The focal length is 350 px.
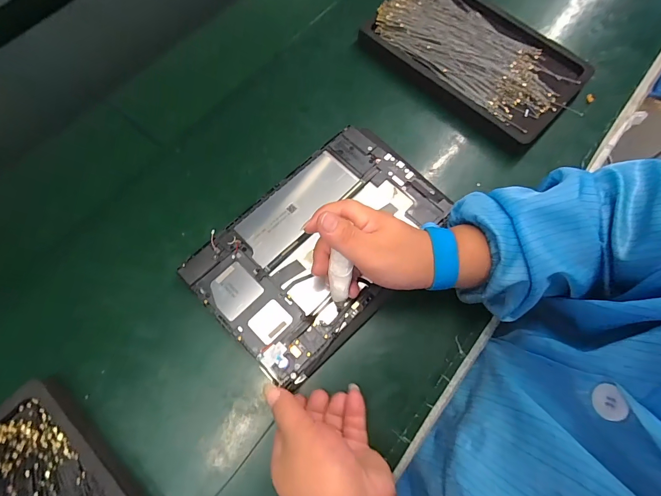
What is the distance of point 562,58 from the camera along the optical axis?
1.387ft

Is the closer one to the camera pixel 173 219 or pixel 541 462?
pixel 541 462

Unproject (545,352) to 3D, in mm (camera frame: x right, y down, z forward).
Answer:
(157, 77, 262)

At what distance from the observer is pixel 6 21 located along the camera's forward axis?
462mm

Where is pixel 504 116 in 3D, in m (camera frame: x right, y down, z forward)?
(0.195, -0.148, 0.400)

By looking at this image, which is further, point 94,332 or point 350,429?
point 94,332

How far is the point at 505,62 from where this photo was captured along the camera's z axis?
0.408 metres

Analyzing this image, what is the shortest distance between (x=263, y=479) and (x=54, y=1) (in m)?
0.669

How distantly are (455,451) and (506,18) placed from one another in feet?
1.604

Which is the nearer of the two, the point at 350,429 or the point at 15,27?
the point at 350,429

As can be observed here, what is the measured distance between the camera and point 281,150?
396 mm

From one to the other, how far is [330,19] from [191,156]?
10.64 inches

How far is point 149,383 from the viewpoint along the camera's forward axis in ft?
0.991

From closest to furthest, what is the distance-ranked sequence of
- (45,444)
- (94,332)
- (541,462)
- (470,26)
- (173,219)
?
(541,462) → (45,444) → (94,332) → (173,219) → (470,26)

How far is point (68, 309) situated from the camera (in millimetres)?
322

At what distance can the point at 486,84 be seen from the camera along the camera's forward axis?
0.403m

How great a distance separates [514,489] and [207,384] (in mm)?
239

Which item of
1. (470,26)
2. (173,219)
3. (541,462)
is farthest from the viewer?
(470,26)

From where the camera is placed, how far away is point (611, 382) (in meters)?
0.208

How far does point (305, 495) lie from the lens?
8.50 inches

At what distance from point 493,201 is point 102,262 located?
0.365 meters

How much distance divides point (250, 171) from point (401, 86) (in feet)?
0.671

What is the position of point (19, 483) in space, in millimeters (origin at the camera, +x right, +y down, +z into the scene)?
(-235, 178, 258)
